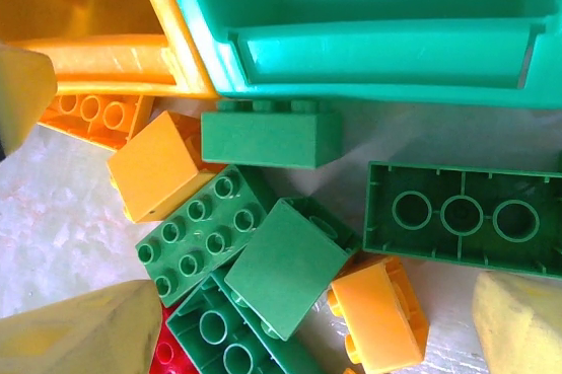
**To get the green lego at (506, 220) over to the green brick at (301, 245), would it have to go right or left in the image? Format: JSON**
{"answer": "left"}

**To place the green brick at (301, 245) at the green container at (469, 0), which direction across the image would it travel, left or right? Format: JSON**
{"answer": "right"}

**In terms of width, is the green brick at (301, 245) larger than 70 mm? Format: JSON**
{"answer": false}

